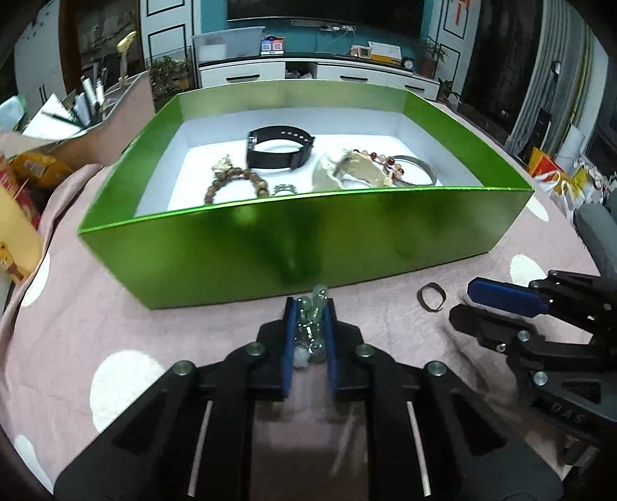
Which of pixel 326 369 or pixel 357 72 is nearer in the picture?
pixel 326 369

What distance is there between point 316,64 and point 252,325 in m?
1.830

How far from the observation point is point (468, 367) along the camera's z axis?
10.7 cm

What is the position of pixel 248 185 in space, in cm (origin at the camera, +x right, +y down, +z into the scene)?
(-5.2, -5.1, 19.7)

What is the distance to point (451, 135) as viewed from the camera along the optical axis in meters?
0.189

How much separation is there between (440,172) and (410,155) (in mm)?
51

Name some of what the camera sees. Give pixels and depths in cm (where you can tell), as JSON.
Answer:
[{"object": "pale green bead bracelet", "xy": [313, 299]}, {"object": "black watch", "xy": [280, 148]}, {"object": "metal bangle", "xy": [420, 170]}, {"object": "white TV cabinet", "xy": [309, 73], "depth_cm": 148.0}, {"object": "wooden bead bracelet", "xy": [237, 183]}, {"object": "green box", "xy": [301, 195], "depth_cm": 7.8}]

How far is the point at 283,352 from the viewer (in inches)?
3.15

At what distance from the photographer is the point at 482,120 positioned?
1818 mm

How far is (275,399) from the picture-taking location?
0.213 ft

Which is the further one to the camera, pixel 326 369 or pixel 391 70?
pixel 391 70

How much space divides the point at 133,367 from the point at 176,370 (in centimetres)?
7.4

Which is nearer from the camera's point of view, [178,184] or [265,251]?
[265,251]

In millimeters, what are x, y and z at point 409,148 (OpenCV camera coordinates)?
(128, -122, 264)

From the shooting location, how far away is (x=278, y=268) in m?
0.108

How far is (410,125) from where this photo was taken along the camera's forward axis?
0.816 ft

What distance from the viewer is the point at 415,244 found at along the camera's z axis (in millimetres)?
121

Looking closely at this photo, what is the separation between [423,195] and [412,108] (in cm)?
22.0
